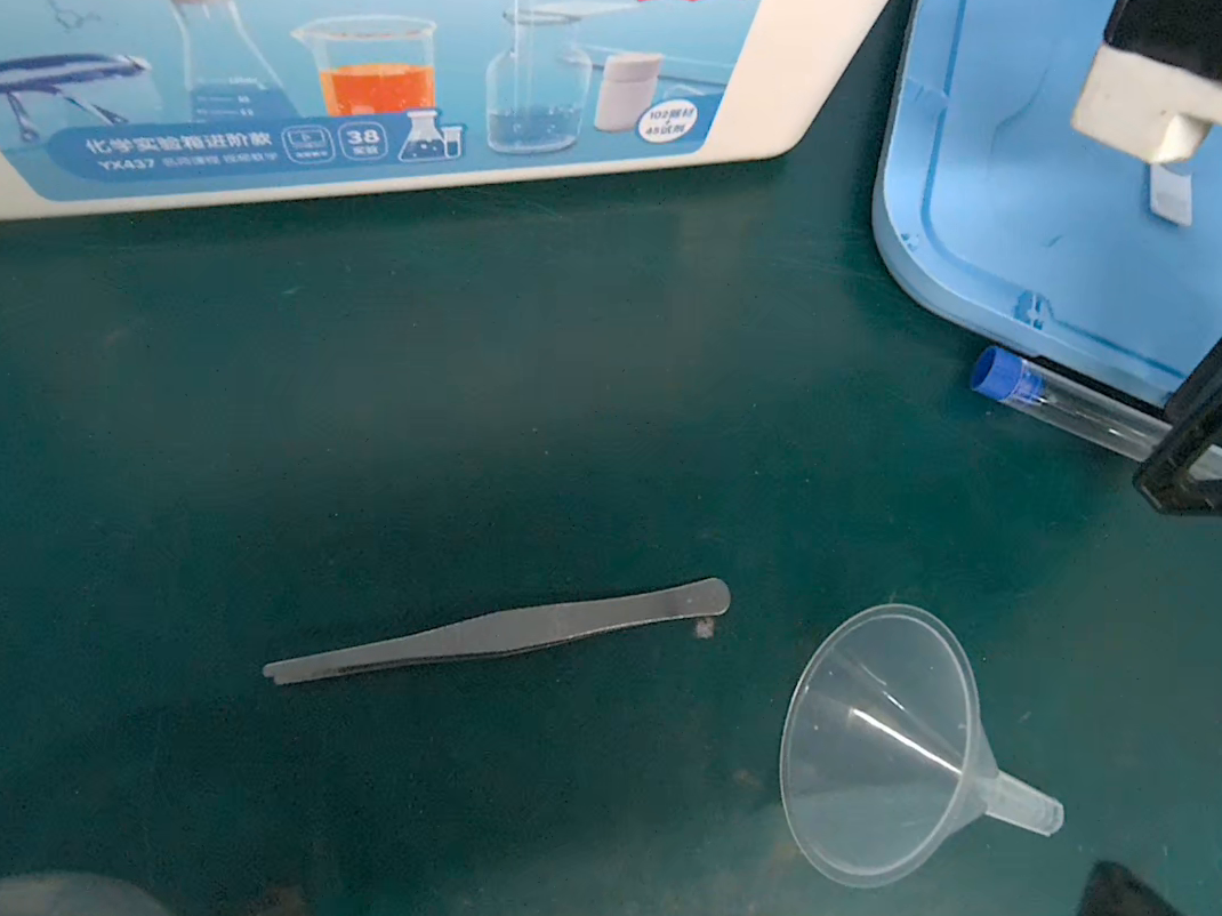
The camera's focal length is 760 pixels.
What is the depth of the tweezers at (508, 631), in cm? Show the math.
Physical size: about 12.1 cm
Edge pixels: (263, 671), (728, 597)
Size in pixels = sqrt((728 - 263)^2 + (671 - 597)^2) = 471 px
Depth = focal length * physical size / size in pixels = 760 * 12.1 / 471 = 19.5 cm
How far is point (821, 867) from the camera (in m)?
0.203
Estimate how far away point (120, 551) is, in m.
0.190
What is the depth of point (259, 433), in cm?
20.5
